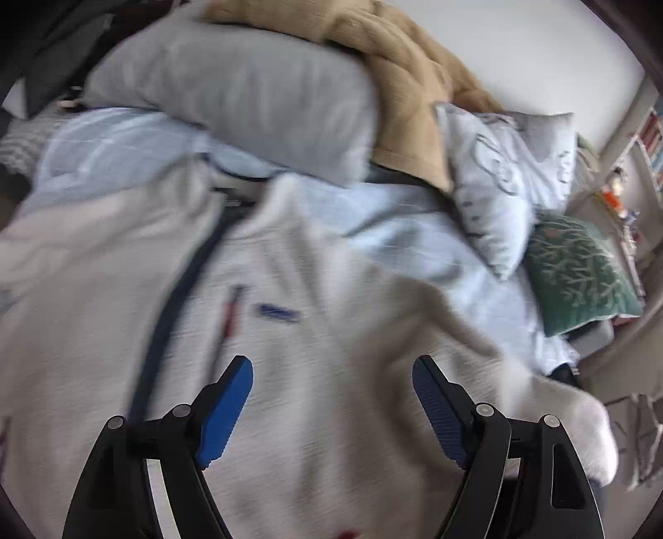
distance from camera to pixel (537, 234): 529 mm
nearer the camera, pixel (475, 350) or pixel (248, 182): Pixel (475, 350)
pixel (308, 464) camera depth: 193 mm
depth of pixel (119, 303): 199 mm
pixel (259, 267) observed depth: 289 mm
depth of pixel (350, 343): 265 mm
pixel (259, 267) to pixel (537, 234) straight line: 708 mm
